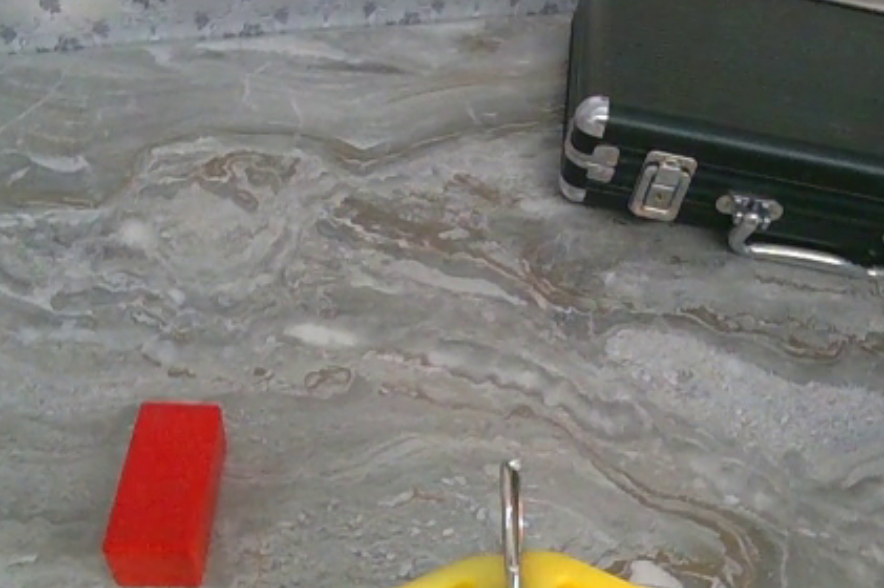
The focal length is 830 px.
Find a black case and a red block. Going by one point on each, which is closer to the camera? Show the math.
Black case: at (853, 139), depth: about 43.6 cm
Red block: at (158, 534), depth: about 27.5 cm
Compare the depths: 27.5 < 43.6
Answer: red block
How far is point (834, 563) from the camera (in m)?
0.342
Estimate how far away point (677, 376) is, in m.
0.397
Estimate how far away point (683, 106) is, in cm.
43.1
